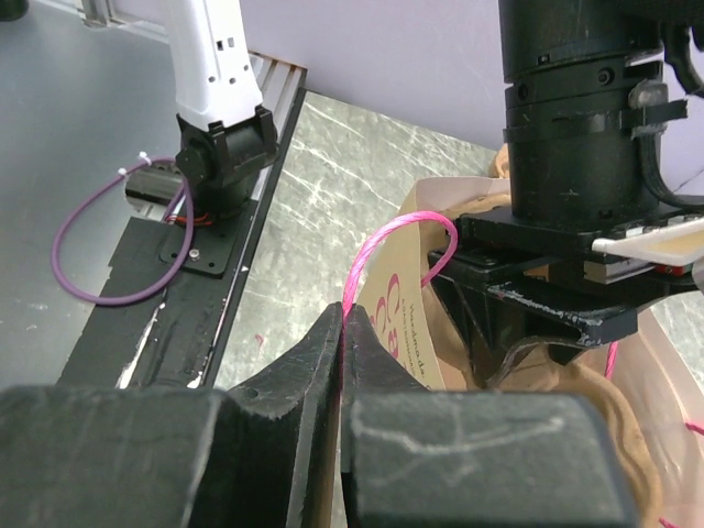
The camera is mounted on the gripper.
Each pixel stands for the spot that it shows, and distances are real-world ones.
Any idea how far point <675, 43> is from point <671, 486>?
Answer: ~9.4 inches
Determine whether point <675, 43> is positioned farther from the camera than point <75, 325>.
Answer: nope
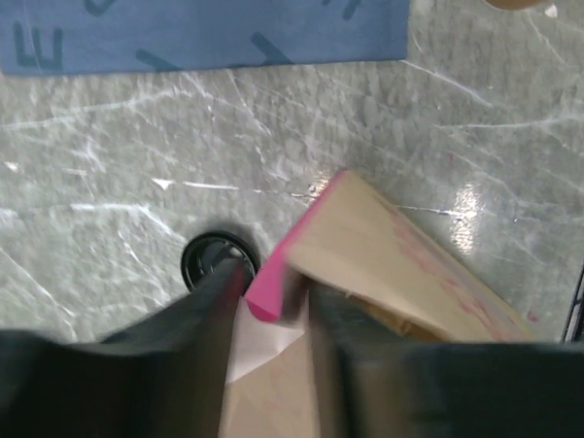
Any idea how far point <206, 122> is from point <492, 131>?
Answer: ~10.6 inches
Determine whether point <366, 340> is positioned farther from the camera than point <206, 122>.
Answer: nope
